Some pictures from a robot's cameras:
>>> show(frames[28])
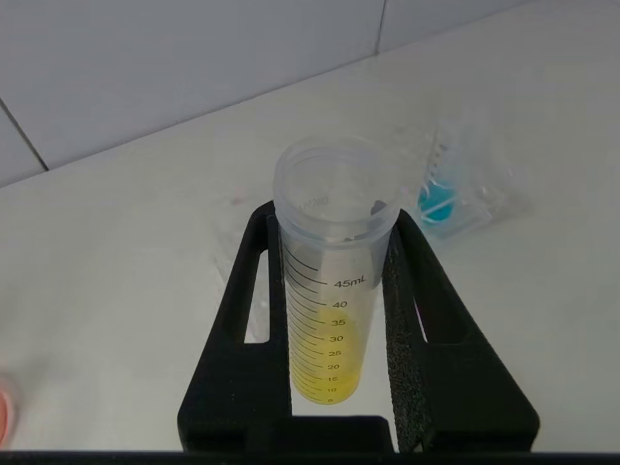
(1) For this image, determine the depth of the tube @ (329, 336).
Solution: Roughly 0.127m.
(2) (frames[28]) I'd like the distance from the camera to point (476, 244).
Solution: I'd estimate 0.371m.
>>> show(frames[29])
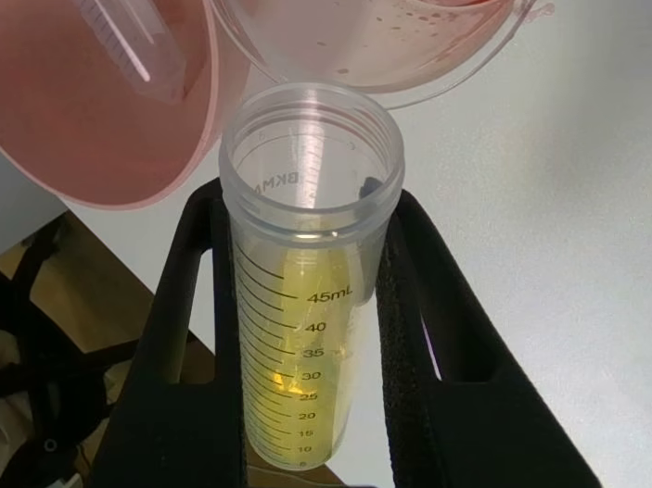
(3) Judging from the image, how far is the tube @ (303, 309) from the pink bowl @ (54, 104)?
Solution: Looks like 0.215m.
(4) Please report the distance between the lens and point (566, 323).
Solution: Maybe 0.275m.
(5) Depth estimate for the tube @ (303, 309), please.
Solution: I'd say 0.114m.
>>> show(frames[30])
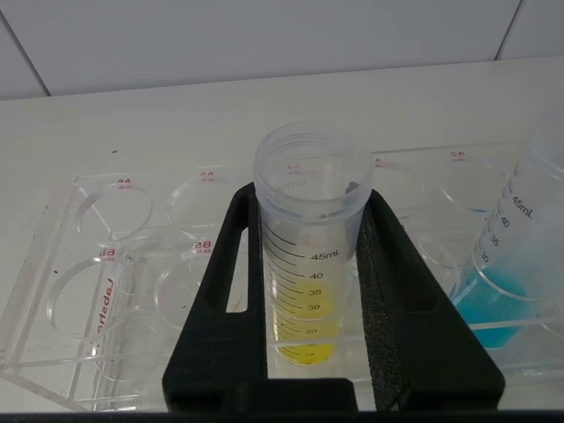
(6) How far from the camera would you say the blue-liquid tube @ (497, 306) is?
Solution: 0.142m.
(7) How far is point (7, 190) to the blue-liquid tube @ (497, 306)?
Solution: roughly 0.303m
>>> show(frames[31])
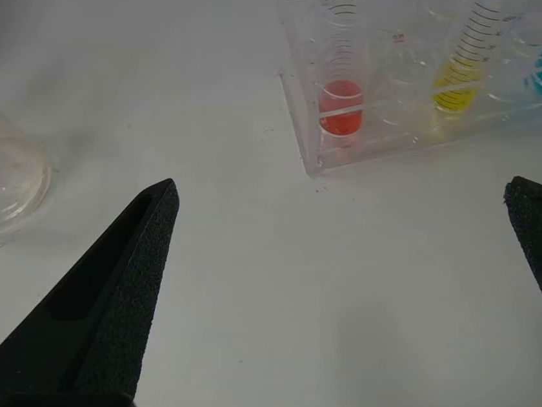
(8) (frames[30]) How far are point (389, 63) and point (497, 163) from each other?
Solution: About 0.133m apart.
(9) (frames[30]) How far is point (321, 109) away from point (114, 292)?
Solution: About 0.200m, straight-line.
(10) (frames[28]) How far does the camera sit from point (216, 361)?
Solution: I'd say 0.075m.
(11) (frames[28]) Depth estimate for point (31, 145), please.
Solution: Approximately 0.374m.
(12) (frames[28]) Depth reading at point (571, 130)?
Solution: Estimated at 0.462m.
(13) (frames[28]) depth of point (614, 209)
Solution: Its depth is about 0.402m.
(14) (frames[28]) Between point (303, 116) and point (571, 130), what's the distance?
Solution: approx 0.293m
